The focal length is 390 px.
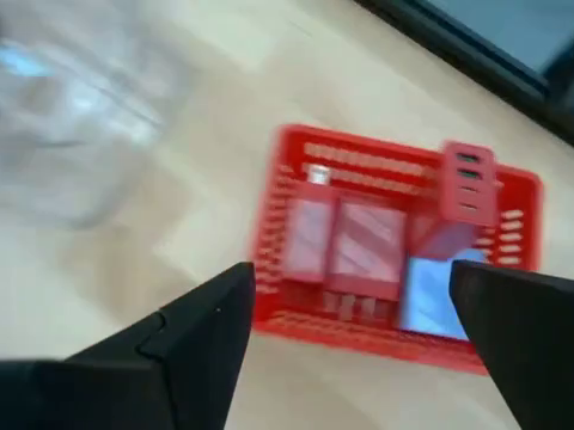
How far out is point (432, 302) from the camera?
0.728 feet

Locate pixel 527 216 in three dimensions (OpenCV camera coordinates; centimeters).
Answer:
(13.5, 0.1, 20.6)

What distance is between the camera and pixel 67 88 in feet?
0.940

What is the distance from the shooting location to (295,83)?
0.284 metres

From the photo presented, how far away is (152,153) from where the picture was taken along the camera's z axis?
10.84 inches

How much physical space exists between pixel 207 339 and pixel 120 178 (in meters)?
0.225

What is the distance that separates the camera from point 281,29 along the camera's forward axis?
0.294 meters

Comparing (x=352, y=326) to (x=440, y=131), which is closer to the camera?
(x=352, y=326)

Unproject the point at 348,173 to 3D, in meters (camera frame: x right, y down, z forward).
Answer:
(0.039, -0.026, 0.239)

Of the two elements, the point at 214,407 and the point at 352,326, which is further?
the point at 352,326

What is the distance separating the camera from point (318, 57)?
0.288m

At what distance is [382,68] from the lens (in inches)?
11.23

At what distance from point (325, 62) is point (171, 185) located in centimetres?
14.3

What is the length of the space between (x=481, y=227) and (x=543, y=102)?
0.149 meters

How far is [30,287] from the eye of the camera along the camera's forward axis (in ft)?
0.846

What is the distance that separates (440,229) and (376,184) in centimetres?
6.5

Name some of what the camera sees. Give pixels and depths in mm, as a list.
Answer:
- red basket (414, 352): 193 mm
